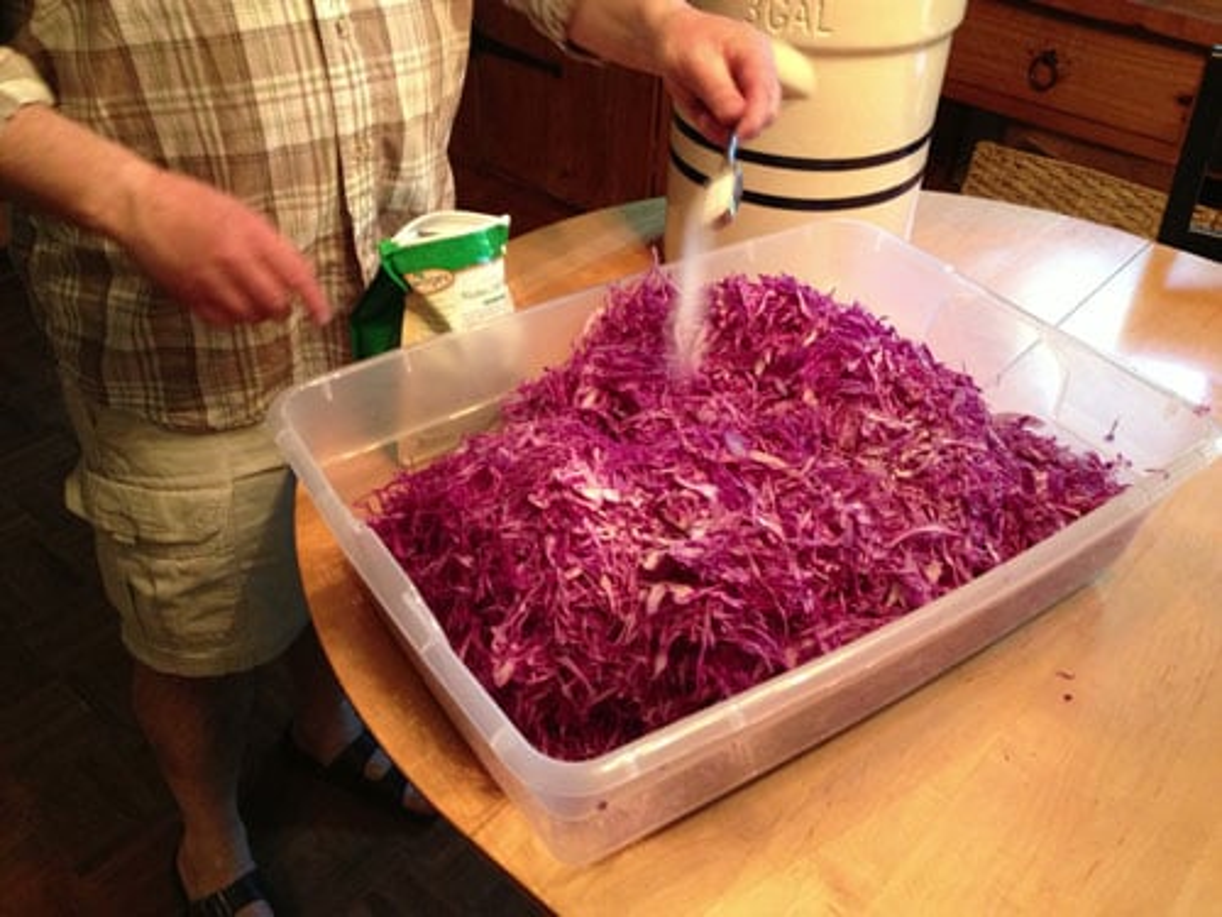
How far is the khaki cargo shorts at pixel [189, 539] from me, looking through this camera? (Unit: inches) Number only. 70.7
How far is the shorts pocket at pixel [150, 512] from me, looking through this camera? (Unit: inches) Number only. 69.8
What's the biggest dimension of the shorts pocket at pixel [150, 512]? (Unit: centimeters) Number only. 17.3
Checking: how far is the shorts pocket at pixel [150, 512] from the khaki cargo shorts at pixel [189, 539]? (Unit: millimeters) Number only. 52
